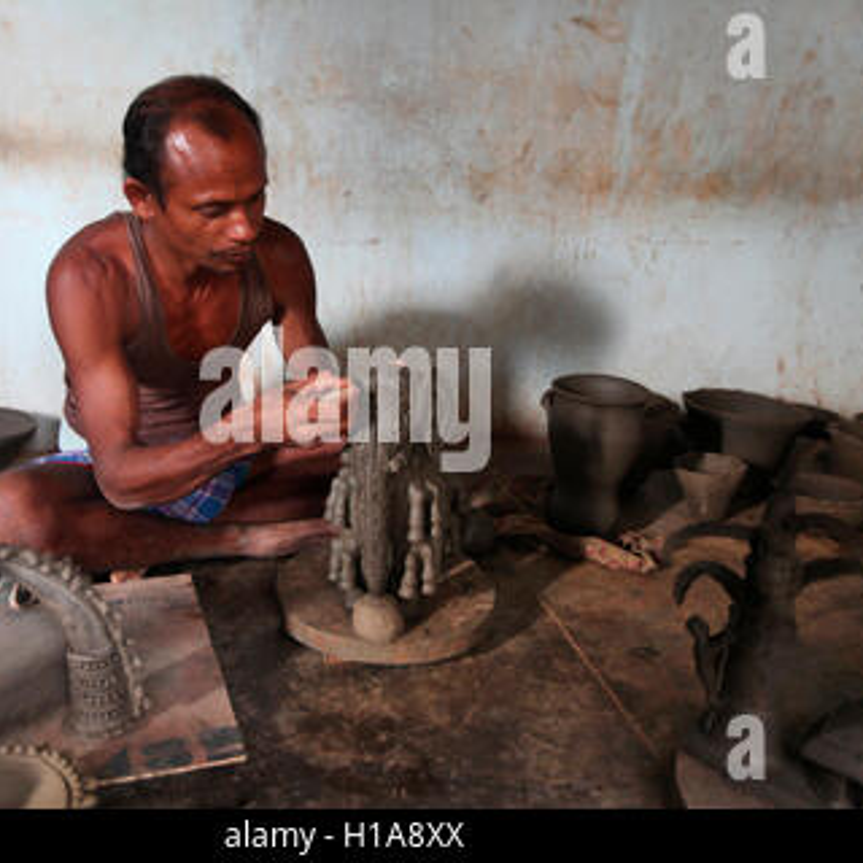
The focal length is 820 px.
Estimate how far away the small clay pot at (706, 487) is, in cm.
317.2
